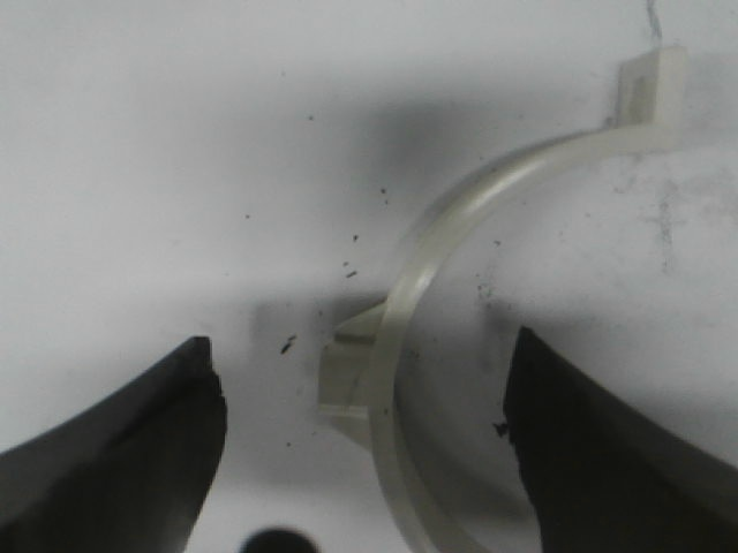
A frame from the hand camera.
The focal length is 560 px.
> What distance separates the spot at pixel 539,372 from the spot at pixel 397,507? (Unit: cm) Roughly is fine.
about 5 cm
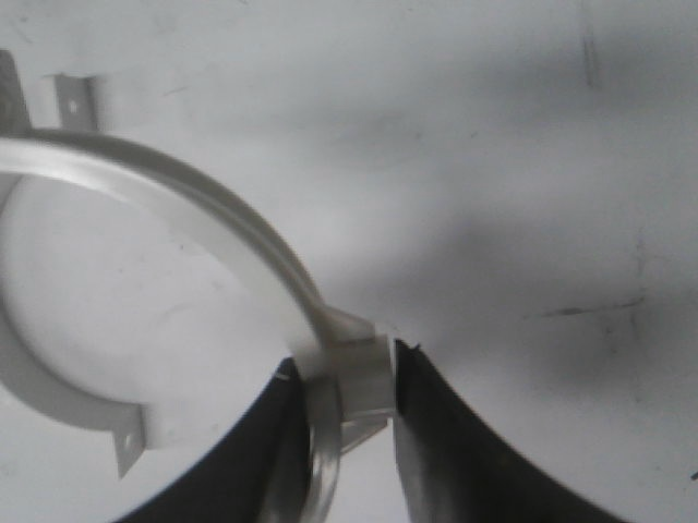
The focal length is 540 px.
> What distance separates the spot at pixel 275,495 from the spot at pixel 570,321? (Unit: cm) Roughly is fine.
about 16 cm
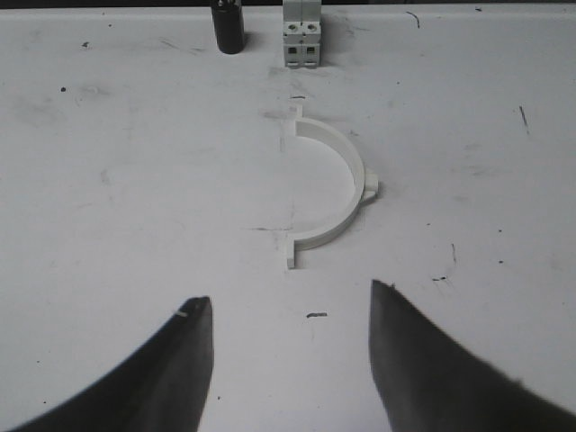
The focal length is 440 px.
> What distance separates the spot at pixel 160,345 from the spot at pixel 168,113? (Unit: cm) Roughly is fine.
about 37 cm
